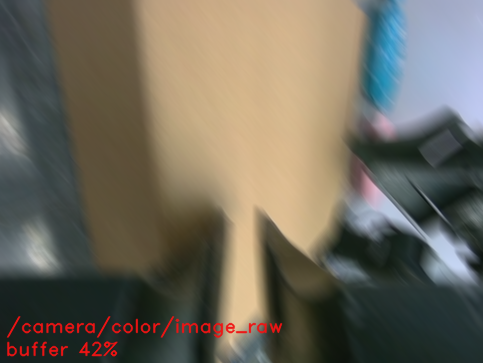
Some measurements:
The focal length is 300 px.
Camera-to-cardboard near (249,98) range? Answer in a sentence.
Its depth is about 14.8 centimeters.
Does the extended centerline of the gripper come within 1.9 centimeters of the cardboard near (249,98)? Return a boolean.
false
